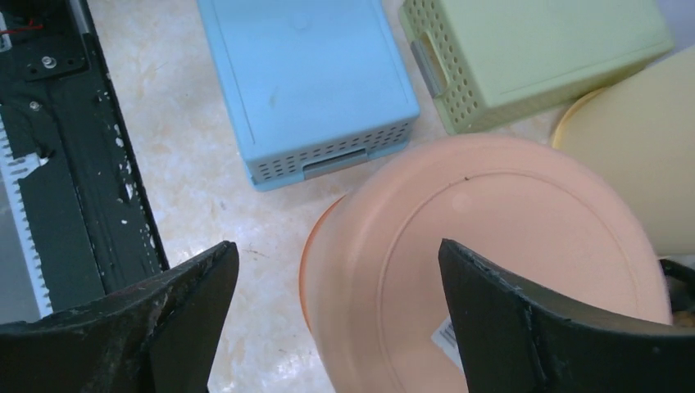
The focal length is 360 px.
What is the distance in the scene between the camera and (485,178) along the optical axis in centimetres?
19.4

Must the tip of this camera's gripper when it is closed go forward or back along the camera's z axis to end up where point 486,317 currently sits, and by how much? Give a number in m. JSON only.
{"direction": "back", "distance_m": 0.049}

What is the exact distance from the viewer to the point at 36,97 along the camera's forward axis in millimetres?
404

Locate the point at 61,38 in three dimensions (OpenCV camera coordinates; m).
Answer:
(-0.340, -0.191, 0.416)

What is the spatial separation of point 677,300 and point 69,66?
0.77 meters

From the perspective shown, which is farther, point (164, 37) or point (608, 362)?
point (164, 37)

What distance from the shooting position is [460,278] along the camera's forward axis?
0.12 metres

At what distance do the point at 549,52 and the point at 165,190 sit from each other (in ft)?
1.55

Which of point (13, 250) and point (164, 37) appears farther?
point (164, 37)

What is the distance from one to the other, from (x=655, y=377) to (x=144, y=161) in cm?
46.6

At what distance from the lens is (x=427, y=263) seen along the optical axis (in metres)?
0.18

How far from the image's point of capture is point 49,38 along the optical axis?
0.41 meters

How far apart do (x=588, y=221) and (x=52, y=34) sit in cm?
57.1

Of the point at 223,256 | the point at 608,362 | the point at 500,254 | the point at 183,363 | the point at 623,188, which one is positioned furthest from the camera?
the point at 623,188

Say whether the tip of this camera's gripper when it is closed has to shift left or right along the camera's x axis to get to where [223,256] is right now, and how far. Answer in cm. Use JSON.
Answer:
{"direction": "left", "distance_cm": 4.1}

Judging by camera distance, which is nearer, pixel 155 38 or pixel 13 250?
pixel 13 250

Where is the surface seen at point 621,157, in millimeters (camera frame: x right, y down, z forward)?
(288, -43, 368)

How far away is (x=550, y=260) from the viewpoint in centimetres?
19.2

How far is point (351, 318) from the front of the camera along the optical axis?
17.5cm

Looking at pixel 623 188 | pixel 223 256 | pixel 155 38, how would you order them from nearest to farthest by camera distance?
pixel 223 256 → pixel 623 188 → pixel 155 38

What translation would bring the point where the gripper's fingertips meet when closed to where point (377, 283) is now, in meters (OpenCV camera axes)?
(0.019, 0.022, 0.030)

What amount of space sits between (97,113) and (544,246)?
477 millimetres

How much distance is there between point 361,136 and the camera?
1.243 ft

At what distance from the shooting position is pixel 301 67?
0.36 meters

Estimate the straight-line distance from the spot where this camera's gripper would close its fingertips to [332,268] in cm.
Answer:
4.1

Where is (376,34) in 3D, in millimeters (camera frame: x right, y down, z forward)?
(31, -178, 382)

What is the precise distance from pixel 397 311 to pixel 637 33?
0.48 metres
